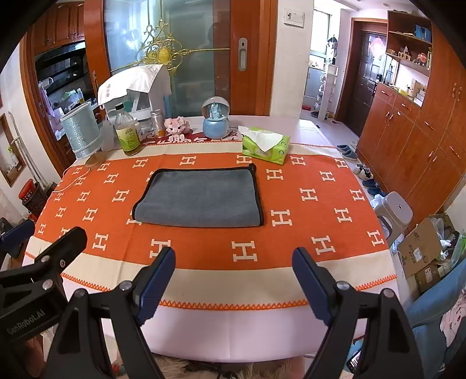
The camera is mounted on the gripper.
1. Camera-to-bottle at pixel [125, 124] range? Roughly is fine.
The camera is 480 mm from the bottle at pixel [125, 124].
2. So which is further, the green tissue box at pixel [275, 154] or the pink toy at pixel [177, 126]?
the pink toy
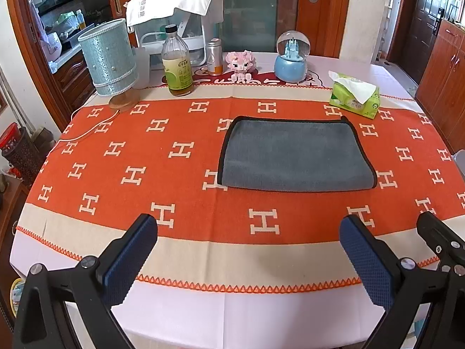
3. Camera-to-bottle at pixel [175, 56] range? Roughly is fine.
The camera is 487 mm from the bottle at pixel [175, 56].
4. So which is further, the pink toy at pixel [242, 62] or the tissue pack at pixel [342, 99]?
the pink toy
